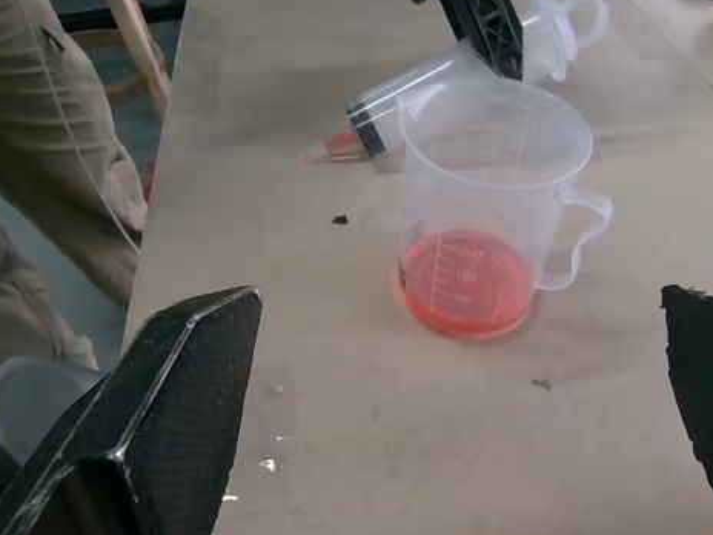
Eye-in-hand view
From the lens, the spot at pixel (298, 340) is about 27.0 cm away.
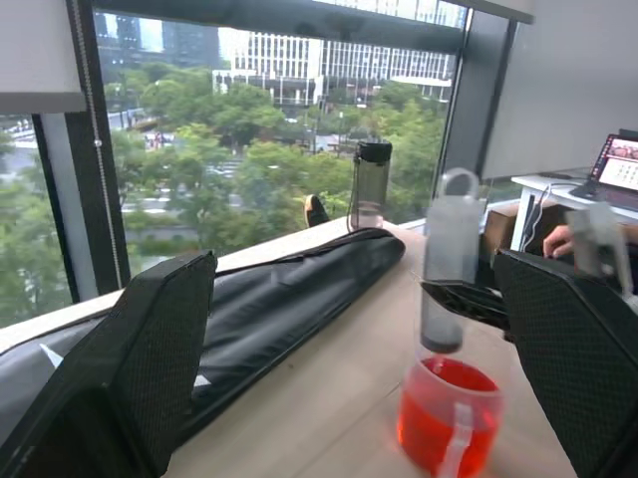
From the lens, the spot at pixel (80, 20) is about 75.0 cm away.
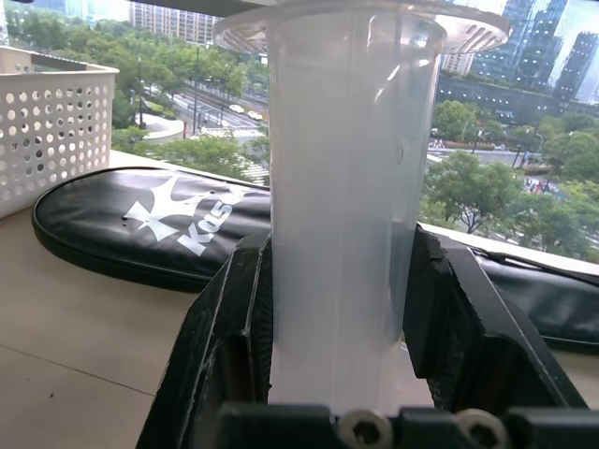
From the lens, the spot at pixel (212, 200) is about 39.2 cm away.
